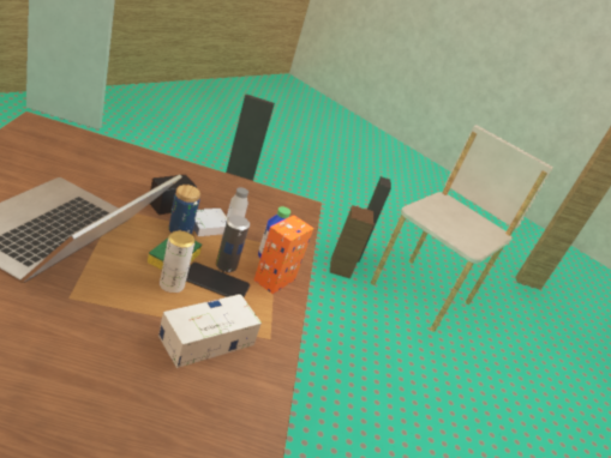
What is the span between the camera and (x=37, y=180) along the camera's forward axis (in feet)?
4.610

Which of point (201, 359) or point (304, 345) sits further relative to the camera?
point (304, 345)

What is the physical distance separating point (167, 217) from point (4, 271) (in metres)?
0.415

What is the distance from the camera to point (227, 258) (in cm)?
129.6

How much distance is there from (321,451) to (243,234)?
106.6cm

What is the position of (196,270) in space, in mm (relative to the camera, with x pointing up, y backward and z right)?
(-94, -1286, -249)

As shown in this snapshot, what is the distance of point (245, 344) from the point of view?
3.738 feet

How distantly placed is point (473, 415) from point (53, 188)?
1.840 metres

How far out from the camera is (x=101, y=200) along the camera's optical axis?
1.391 m

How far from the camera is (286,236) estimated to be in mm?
1230

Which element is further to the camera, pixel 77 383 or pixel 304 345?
pixel 304 345

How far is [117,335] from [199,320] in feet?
0.524

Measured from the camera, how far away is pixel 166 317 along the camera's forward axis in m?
1.065

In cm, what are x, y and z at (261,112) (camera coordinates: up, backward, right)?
(59.5, -286.4, -22.6)

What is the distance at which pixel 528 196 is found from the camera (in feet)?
8.605

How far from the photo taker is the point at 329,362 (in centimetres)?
234.2

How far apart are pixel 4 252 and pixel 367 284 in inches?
77.44

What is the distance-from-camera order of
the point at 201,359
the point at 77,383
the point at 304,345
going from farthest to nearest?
the point at 304,345 → the point at 201,359 → the point at 77,383

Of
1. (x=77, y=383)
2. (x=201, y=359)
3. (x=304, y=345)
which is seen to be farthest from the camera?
(x=304, y=345)

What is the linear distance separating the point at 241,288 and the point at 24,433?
531 millimetres

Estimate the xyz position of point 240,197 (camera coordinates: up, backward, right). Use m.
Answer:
(0.080, -1.422, -0.164)

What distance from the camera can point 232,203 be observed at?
1434 millimetres
